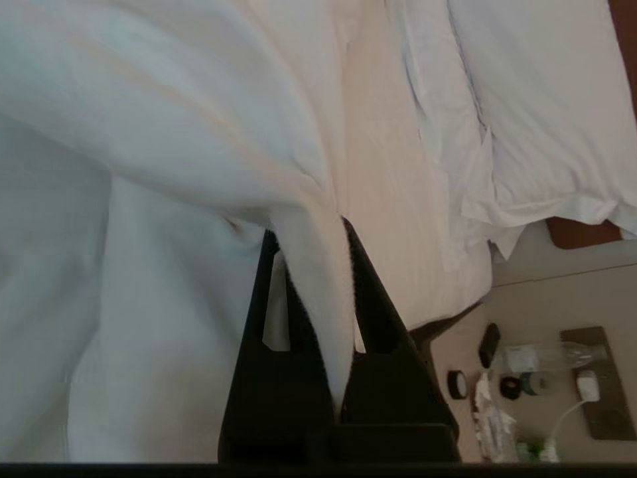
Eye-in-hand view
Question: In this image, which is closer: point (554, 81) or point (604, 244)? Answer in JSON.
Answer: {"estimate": "point (554, 81)"}

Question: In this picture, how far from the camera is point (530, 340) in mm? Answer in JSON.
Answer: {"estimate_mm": 1168}

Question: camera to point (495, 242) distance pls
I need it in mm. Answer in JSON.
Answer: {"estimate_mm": 1081}

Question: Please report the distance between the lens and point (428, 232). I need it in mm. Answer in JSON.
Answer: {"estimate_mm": 721}

